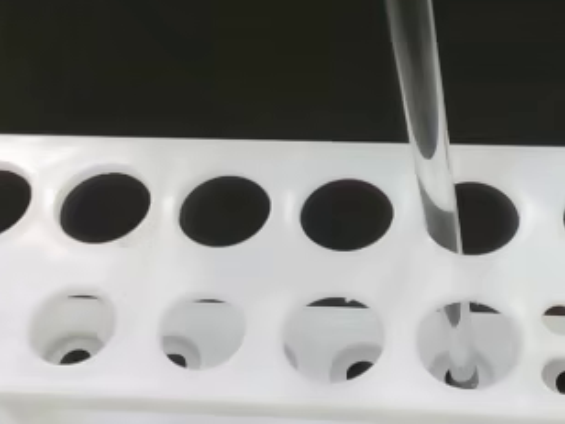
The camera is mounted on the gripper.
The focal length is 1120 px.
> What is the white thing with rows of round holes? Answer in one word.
Rack
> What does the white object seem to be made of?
It seems to be made of plastic.
> Estimate the real-world distance between the spot at pixel (x=371, y=290) and the rack seen at (x=257, y=281). Report lengths in mm. A rough figure will do. Answer in JSON.
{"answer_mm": 25}
> depth from camera for the rod seen at (x=402, y=22)
Report lengths in mm. A rough figure will do. Answer in JSON.
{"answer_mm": 192}
> Is the spot at pixel (x=365, y=8) more in the foreground than the spot at pixel (x=215, y=336)? Answer in JSON.
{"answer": false}
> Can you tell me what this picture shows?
A clear, slender tube or rod stands in one of the holes of a white rack, against a dark background.
> So how far away from us is the rack seen at (x=257, y=281) in this picture, in mm? A rough figure will do. Answer in JSON.
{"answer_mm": 247}
